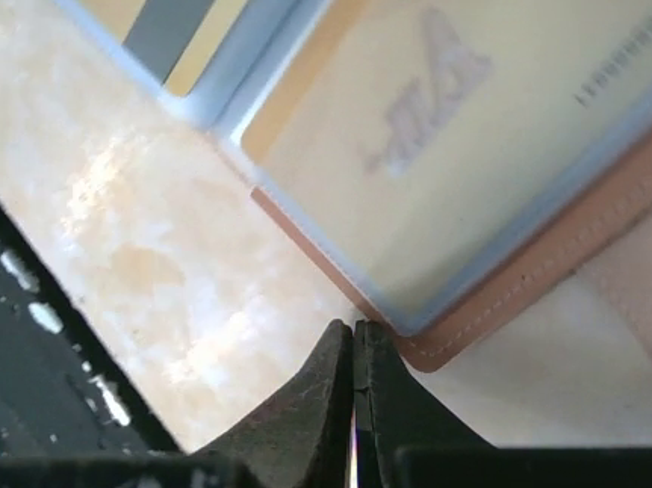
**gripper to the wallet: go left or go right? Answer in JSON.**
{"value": "right"}

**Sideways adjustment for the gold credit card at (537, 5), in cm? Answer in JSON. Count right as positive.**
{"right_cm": 3.2}

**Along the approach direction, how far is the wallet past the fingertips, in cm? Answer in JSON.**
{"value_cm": 2.3}

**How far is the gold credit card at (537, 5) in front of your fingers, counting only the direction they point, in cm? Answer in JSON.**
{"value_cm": 2.4}

